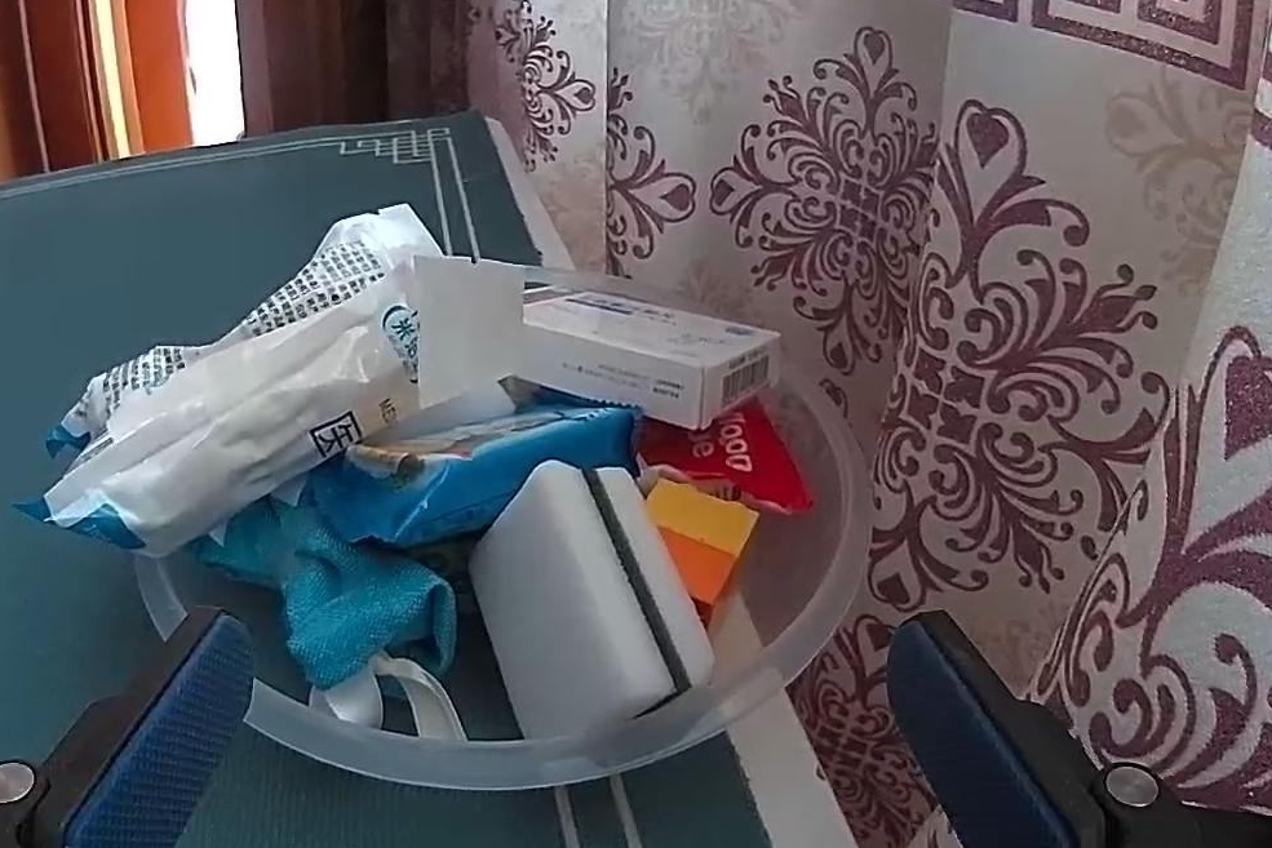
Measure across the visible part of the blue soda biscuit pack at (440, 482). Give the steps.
Real span ≈ 8.9 cm
Edges: (319, 510), (631, 439)
Span in pixels = √((631 - 319)² + (510 - 439)²) = 320 px
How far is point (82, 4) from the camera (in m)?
1.269
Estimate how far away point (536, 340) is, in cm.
26.1
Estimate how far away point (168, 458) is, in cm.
17.3
